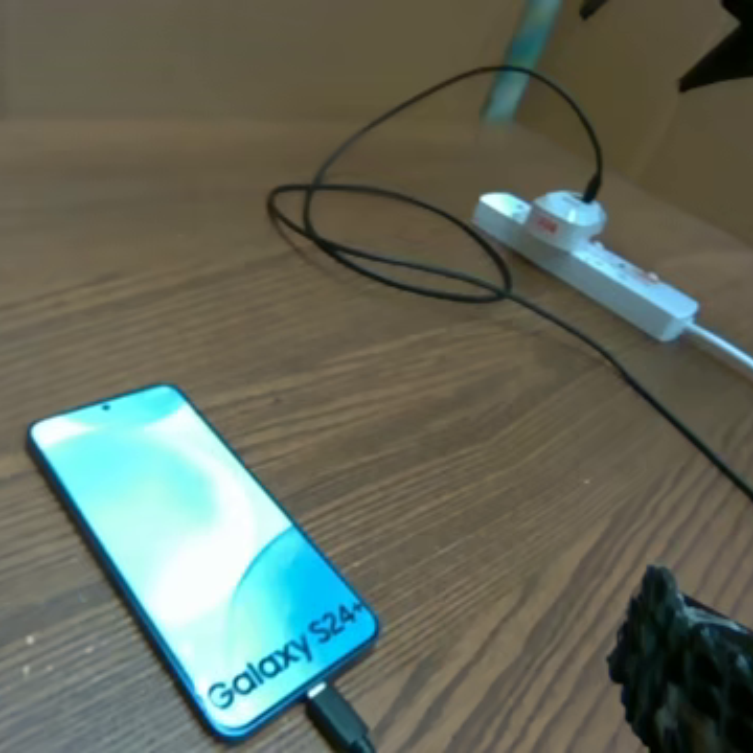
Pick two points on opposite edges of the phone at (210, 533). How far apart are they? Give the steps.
Physical size: about 7.4 cm
Edges: (122, 592), (270, 494)
Size in the image = sqrt((270 - 122)^2 + (592 - 494)^2) = 178 px
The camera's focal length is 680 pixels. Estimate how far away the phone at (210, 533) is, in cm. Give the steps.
Depth = focal length * physical size / size in the image = 680 * 7.4 / 178 = 28.3 cm
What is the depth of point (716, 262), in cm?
73.9
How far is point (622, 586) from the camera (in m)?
0.32
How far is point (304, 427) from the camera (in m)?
0.35
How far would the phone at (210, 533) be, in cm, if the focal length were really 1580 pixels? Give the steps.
Depth = focal length * physical size / size in the image = 1580 * 7.4 / 178 = 65.7 cm
